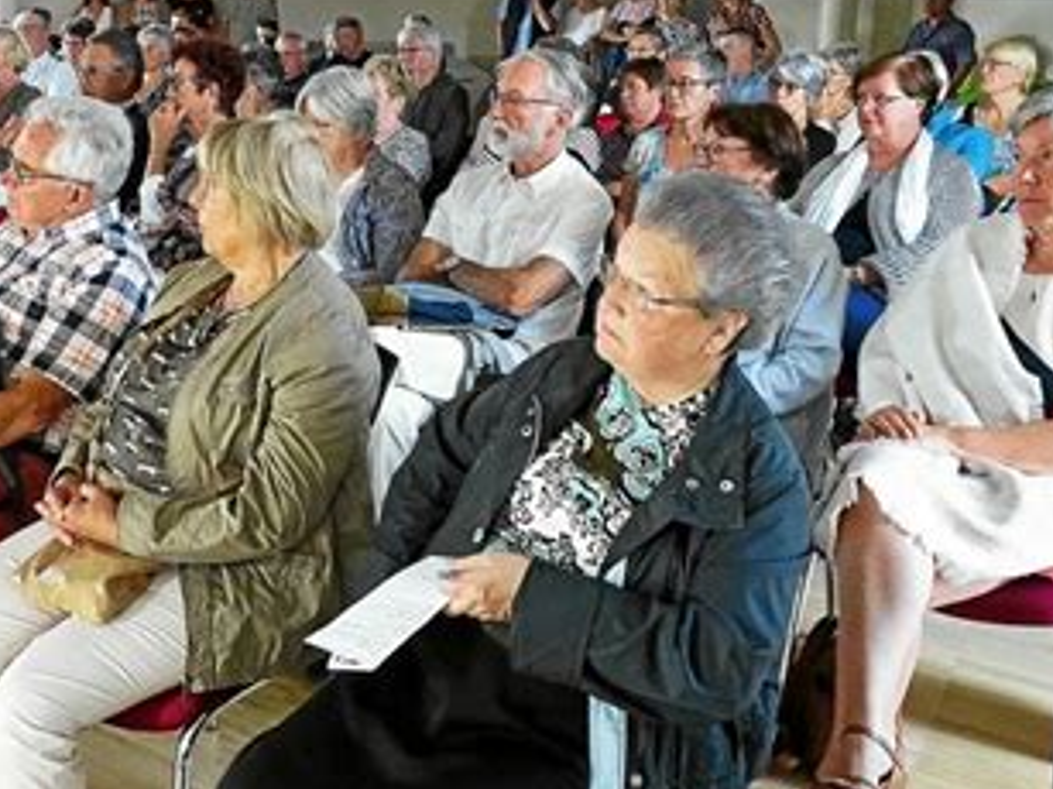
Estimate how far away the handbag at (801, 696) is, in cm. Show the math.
Edges: (823, 615), (800, 776)
True size ≈ 27.8 cm
Size in the image = √((823 − 800)² + (776 − 615)²) = 163 px
Focal length ≈ 1390 px
Depth = focal length × true size ÷ size in the image = 1390 × 27.8 ÷ 163 = 237.1 cm
